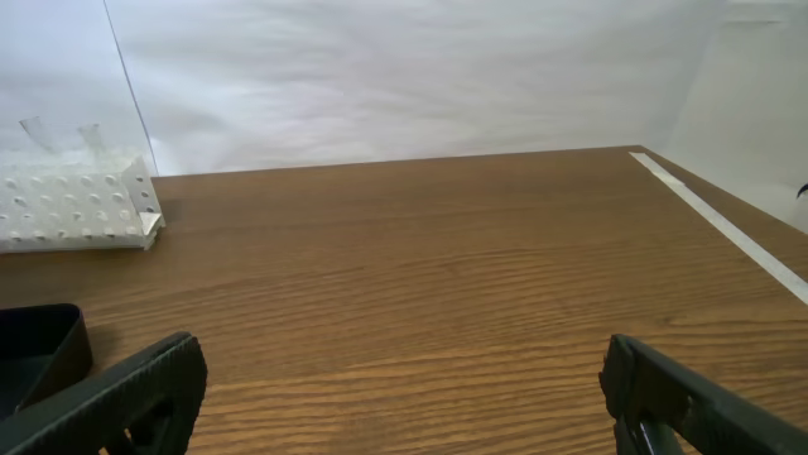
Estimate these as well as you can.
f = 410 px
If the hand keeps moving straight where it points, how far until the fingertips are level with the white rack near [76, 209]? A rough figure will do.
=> 26 cm
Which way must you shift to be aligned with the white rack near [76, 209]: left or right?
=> left
